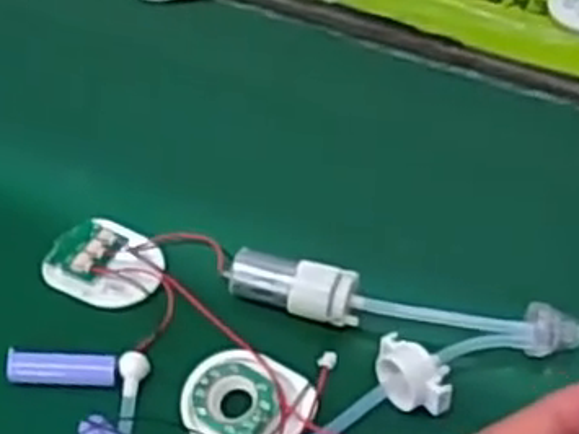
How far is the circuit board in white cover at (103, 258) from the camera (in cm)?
52.9
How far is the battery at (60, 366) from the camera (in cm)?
48.7
